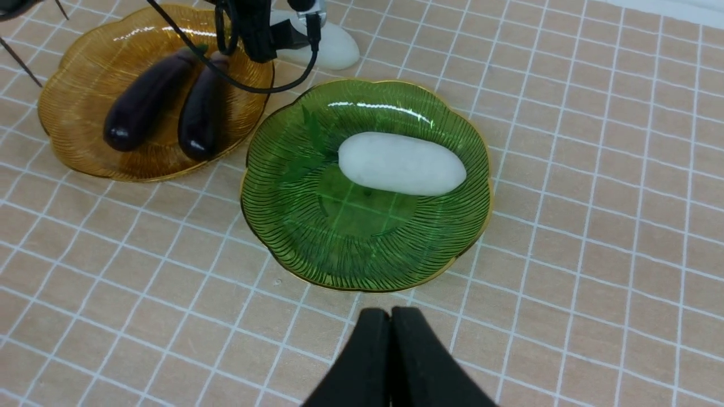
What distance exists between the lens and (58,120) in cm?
54.9

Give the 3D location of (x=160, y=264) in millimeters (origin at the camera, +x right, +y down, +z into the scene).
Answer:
(-205, 51, 496)

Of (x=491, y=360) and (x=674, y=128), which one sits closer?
(x=491, y=360)

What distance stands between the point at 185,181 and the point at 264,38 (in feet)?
0.555

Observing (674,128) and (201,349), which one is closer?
(201,349)

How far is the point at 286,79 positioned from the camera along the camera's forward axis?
600 millimetres

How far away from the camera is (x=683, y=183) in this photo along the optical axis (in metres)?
0.540

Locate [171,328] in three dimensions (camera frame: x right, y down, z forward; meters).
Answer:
(-0.183, 0.106, 0.468)

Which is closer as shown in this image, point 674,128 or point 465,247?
point 465,247

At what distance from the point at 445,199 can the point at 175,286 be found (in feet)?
0.906

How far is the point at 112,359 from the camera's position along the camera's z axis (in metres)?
0.456

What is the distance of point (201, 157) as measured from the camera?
52.2cm

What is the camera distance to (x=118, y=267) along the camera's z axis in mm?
495

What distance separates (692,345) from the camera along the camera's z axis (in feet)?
1.519

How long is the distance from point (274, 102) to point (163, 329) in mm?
271

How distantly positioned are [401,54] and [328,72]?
0.092 m

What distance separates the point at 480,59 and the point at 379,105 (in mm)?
155

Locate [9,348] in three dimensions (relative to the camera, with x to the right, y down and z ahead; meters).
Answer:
(-0.326, 0.122, 0.460)

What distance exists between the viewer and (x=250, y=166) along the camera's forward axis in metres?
0.509

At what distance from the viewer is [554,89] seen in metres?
0.597

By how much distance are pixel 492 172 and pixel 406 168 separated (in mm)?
110
